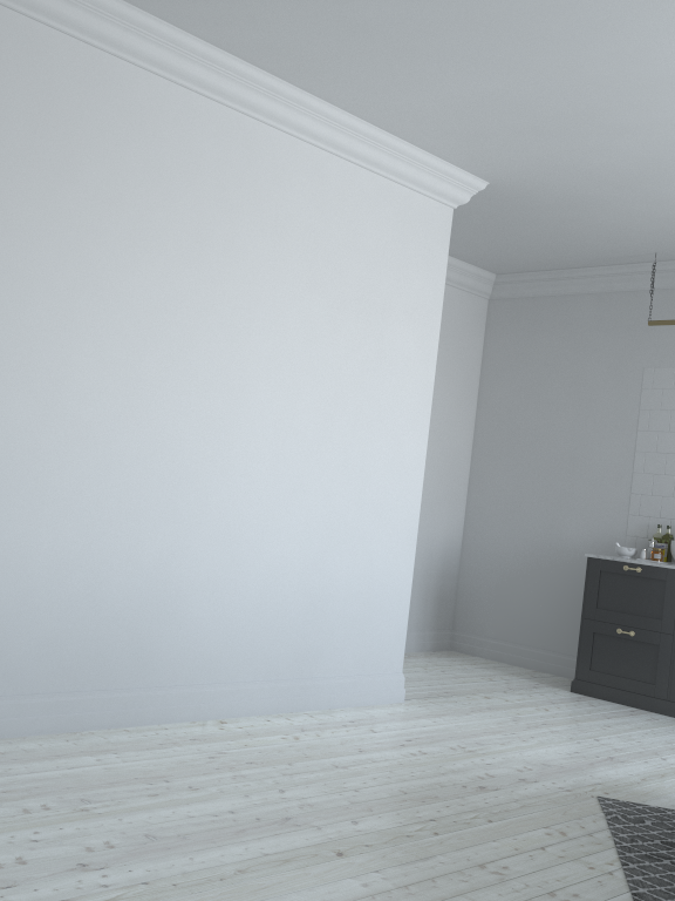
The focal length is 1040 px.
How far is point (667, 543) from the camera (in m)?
7.835
